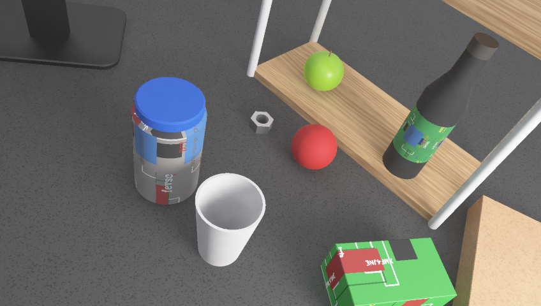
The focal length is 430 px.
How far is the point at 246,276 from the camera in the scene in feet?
1.66

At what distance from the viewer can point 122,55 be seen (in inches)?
28.15

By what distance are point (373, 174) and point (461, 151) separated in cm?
17.8

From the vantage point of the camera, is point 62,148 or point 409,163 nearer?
point 62,148

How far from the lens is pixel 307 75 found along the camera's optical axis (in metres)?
0.71

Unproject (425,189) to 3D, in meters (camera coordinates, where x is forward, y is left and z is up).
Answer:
(0.642, -0.234, -0.055)

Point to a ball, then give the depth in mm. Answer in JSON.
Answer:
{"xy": [314, 146], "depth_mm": 590}

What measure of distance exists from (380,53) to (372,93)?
16.2 cm

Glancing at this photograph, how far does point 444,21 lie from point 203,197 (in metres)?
0.85

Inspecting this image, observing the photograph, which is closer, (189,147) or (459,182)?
(189,147)

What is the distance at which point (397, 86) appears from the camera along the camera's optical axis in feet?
2.71

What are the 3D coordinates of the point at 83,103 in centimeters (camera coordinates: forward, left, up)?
(62.8, 27.6, 7.3)

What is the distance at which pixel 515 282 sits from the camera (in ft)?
1.75

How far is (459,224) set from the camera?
631 millimetres

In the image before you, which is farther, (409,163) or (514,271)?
(409,163)

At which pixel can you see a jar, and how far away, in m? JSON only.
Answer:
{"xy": [168, 139], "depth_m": 0.449}

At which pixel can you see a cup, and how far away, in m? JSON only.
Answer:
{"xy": [227, 212], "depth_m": 0.516}

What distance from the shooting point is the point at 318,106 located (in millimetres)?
715

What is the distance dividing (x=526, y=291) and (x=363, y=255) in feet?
0.72

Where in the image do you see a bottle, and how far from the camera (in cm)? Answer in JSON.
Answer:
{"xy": [437, 111], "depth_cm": 54.8}

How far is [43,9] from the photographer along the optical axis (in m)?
0.65
